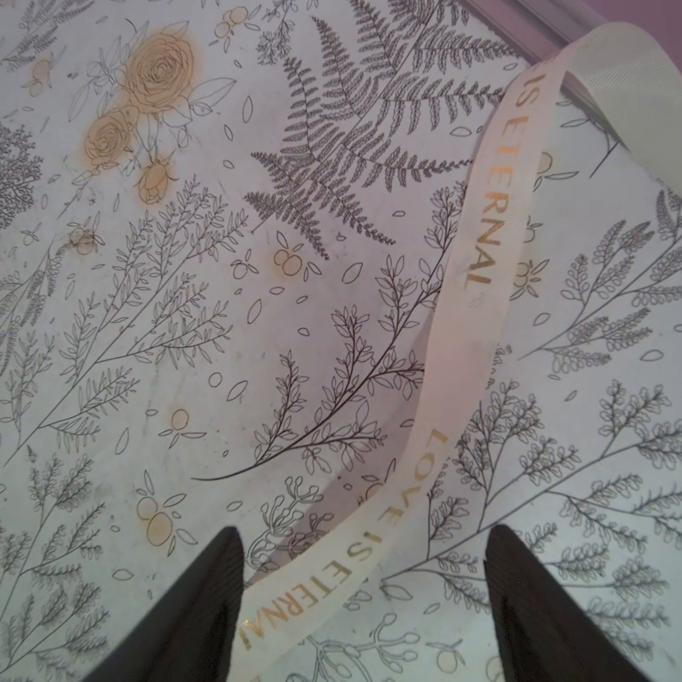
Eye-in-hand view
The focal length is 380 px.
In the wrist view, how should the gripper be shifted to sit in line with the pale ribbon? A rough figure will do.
About 10 centimeters to the right and 11 centimeters up.
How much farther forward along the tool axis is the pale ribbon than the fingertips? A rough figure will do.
Looks like 11 centimeters.
